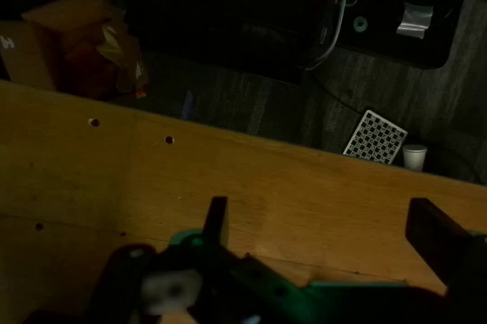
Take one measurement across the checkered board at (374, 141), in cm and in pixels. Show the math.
Physical span ≈ 20.6 cm
Edges: (355, 131), (396, 154)
Apparent span = √((396 − 355)² + (154 − 131)²) = 47 px
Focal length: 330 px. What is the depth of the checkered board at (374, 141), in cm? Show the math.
Depth = focal length × physical span ÷ apparent span = 330 × 20.6 ÷ 47 = 144.6 cm
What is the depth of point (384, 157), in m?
1.418
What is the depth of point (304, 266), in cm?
41.7
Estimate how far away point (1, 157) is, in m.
0.363
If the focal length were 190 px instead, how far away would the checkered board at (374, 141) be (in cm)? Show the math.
Depth = focal length × physical span ÷ apparent span = 190 × 20.6 ÷ 47 = 83.3 cm
